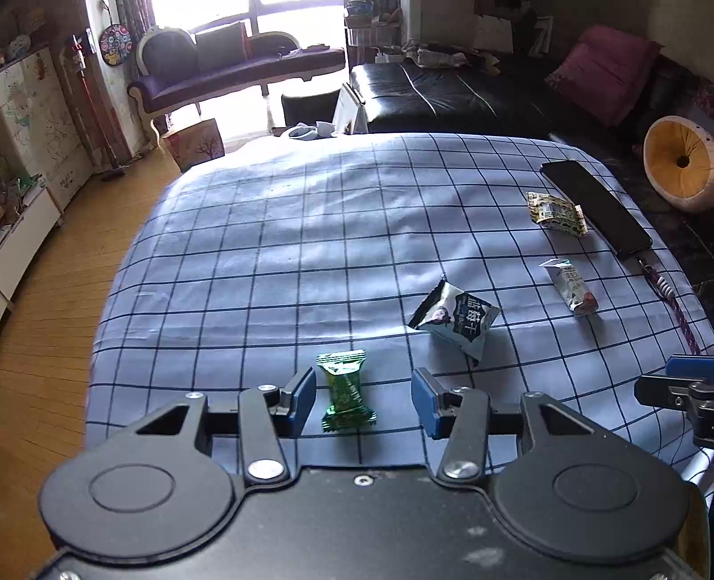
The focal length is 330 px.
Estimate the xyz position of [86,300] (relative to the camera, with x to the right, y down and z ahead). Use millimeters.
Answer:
(-1215, 34, 1070)

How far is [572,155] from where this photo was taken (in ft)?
1.313

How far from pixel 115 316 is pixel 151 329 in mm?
58

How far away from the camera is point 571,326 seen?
24.1 centimetres

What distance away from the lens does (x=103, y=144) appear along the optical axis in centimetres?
168.0

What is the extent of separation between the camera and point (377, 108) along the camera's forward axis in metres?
1.158

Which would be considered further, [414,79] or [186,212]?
[414,79]

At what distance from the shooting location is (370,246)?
30.0 cm

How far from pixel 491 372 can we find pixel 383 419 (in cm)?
8.4

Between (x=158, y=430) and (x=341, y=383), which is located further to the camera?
(x=341, y=383)

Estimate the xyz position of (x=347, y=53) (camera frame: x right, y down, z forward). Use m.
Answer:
(-0.136, -1.778, 2.012)

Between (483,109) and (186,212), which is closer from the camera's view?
(186,212)

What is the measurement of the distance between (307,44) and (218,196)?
260.9cm

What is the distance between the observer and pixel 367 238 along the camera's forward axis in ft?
1.000

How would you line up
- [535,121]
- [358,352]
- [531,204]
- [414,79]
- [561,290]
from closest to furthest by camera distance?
[358,352]
[561,290]
[531,204]
[535,121]
[414,79]

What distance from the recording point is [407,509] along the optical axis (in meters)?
0.050

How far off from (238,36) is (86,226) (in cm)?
176.0

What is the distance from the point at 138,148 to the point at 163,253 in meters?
2.473

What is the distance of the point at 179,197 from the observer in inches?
14.16

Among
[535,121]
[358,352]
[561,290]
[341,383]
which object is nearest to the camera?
[341,383]

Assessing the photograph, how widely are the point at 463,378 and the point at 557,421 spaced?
14.7cm

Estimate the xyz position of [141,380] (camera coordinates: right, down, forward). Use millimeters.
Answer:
(-182, 71, 220)

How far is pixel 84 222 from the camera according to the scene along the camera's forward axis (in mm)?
1456
